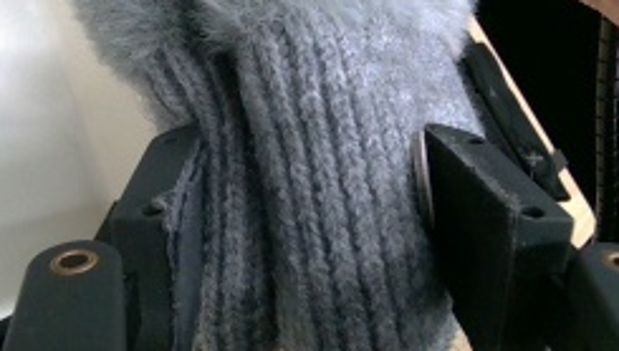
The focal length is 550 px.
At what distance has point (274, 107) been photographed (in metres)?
0.085

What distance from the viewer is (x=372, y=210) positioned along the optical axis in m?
0.086

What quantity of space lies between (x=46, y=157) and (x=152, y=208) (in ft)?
0.587

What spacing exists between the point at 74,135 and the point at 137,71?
6.54 inches

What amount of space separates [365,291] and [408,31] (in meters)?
0.044

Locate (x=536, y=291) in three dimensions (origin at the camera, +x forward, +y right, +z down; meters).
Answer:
(0.076, 0.030, 0.015)

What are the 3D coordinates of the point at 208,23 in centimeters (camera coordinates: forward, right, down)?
(8.8, -1.7, -2.5)

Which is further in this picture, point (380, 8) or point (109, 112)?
point (109, 112)

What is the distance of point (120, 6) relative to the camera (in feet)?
0.288

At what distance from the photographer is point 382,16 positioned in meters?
0.091

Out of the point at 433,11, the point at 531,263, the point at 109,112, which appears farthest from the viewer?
the point at 109,112

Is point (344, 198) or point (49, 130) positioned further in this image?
point (49, 130)

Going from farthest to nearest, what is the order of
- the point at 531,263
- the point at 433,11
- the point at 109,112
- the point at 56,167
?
the point at 109,112, the point at 56,167, the point at 433,11, the point at 531,263

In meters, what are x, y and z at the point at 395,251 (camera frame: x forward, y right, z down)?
(0.087, 0.013, 0.012)

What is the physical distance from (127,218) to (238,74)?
0.032 metres

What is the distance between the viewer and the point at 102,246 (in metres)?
0.067

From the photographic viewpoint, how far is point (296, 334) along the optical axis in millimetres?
88

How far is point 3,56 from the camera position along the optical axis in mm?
229

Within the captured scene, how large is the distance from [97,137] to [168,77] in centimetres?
17.3

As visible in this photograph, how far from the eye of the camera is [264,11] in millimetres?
86

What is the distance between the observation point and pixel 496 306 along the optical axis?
3.08 inches

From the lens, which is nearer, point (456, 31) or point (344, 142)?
point (344, 142)
